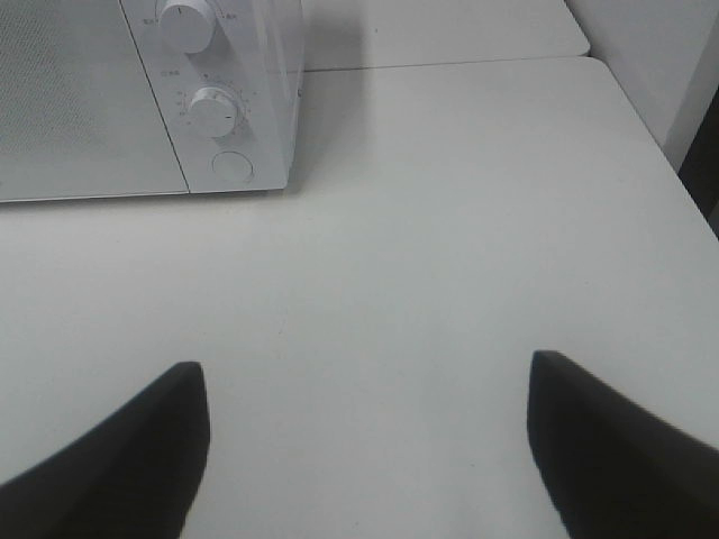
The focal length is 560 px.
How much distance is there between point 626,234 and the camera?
495 millimetres

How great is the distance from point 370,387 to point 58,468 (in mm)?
337

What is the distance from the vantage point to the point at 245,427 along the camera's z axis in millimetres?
382

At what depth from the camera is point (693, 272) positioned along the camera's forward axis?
464mm

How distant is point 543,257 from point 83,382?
37.2 centimetres

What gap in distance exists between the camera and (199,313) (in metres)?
0.447

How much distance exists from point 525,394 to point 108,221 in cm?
48.6

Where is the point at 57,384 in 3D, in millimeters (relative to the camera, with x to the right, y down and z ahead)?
(-217, 97, 408)

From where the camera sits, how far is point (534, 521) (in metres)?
0.337

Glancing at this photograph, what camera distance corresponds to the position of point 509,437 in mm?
372

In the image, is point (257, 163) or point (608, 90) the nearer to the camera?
point (257, 163)

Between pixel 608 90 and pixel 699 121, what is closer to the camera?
pixel 699 121

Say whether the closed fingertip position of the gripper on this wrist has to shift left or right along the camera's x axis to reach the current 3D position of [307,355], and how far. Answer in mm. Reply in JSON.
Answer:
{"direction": "left", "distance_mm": 39}

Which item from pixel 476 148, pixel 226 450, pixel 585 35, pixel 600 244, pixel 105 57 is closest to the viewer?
pixel 226 450

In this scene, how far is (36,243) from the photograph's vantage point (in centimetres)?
50.6

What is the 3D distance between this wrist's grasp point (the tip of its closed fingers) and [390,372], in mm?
293

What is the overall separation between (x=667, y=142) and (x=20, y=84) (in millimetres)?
584

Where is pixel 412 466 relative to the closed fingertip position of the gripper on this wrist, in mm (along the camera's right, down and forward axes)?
(34, 107, 240)

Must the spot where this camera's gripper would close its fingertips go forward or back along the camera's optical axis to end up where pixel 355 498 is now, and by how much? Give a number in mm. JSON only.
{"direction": "forward", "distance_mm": 229}

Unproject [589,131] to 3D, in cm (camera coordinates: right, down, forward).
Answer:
(24.2, -12.4, 59.7)

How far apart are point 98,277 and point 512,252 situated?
352 mm

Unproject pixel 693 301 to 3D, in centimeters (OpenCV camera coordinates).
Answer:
(26.2, 4.1, 44.4)

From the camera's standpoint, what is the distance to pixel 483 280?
46.2 centimetres

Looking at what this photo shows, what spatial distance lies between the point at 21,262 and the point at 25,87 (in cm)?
15.0

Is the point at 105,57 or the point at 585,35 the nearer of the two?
the point at 105,57

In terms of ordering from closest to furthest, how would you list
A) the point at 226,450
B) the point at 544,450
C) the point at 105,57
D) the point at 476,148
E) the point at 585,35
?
the point at 544,450 → the point at 226,450 → the point at 105,57 → the point at 476,148 → the point at 585,35

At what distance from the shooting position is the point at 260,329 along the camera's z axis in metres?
0.435
